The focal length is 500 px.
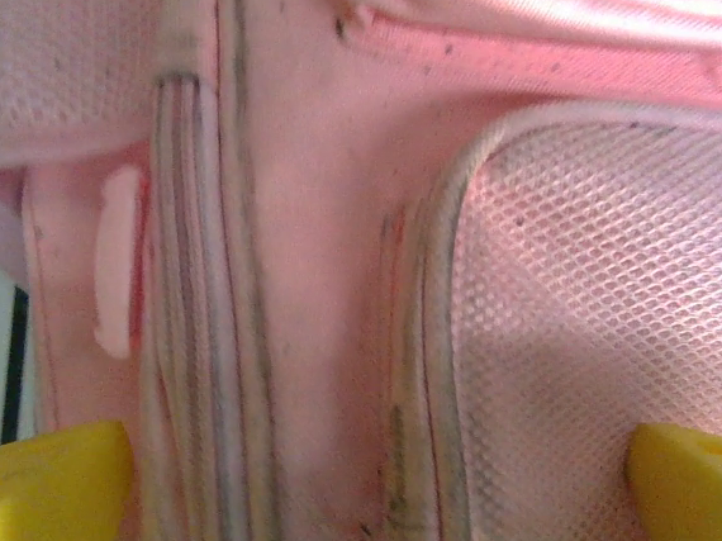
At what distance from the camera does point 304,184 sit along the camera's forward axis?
3.77 inches

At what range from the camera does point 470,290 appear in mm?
88

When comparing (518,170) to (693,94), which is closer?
(518,170)

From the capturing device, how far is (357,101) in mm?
100

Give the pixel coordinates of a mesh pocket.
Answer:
(601, 338)

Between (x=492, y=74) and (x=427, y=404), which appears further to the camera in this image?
(x=492, y=74)

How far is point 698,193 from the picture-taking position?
0.097 metres

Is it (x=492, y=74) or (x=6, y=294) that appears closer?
(x=492, y=74)

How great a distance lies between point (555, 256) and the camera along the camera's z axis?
0.300ft

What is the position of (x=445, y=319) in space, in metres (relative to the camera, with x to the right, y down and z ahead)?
(0.015, 0.008, 0.086)

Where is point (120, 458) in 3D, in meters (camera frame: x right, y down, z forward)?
(-0.044, 0.034, 0.092)

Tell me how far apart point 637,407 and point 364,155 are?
0.071m

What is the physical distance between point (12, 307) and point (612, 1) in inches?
6.38

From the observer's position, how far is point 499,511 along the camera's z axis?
0.275ft

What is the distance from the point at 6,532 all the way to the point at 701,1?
0.155 m

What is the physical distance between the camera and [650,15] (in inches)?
4.09

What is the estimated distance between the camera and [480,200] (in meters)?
0.089

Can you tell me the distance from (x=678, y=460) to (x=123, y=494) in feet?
0.318
